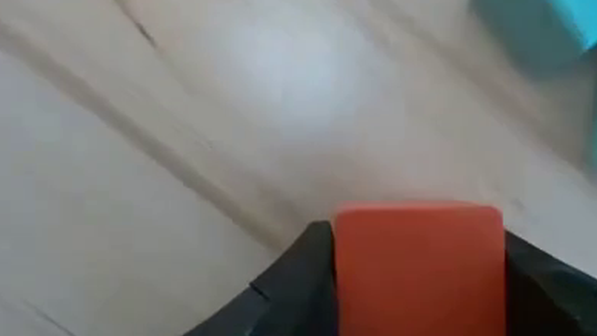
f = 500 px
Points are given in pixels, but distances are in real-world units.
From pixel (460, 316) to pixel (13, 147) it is 12.3cm.
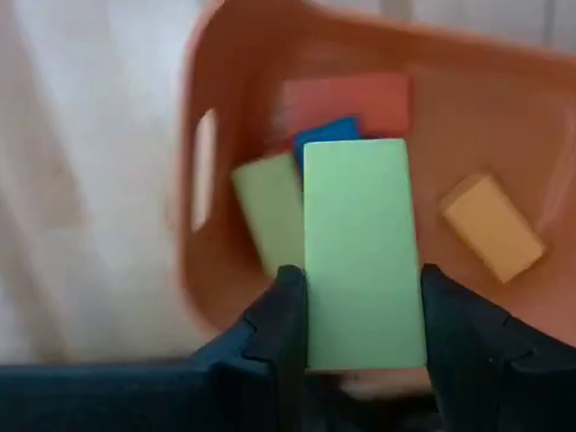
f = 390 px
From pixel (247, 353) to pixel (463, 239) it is 19.3cm.
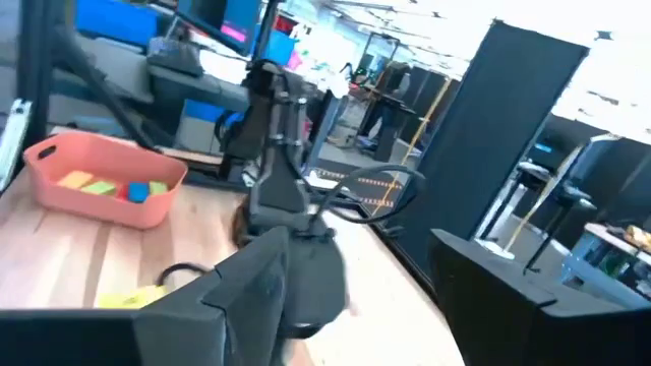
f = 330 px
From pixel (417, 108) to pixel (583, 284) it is 327.0cm.
